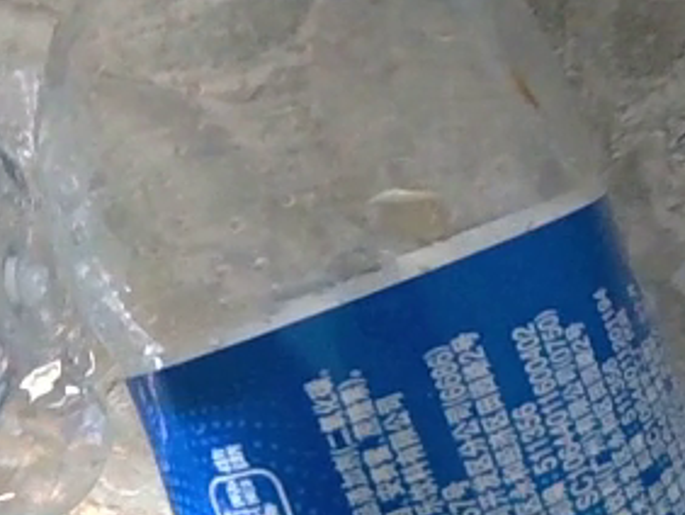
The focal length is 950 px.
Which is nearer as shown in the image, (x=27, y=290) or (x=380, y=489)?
(x=380, y=489)

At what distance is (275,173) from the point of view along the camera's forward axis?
0.084 meters

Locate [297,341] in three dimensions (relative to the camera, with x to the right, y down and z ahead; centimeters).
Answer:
(-0.4, 0.7, 8.2)

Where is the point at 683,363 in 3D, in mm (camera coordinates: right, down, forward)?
(46, 14, 128)

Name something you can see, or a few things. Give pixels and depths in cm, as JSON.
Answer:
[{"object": "blue-capped bottle", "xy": [380, 329], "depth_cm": 8.0}]

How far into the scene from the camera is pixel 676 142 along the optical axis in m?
0.124

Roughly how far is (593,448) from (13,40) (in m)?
0.110

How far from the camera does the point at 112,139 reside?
0.090m

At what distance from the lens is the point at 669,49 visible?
0.404 ft

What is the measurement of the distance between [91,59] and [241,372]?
3.5 centimetres

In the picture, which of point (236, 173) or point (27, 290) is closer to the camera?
point (236, 173)

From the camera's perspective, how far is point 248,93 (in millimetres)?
84

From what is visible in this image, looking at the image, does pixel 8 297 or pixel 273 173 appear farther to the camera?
pixel 8 297

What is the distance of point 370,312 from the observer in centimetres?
8.0

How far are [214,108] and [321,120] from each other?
0.033ft

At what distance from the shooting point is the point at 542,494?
8.1 cm

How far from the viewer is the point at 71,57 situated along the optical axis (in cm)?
9.5

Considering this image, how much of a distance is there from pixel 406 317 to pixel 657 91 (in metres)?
0.063
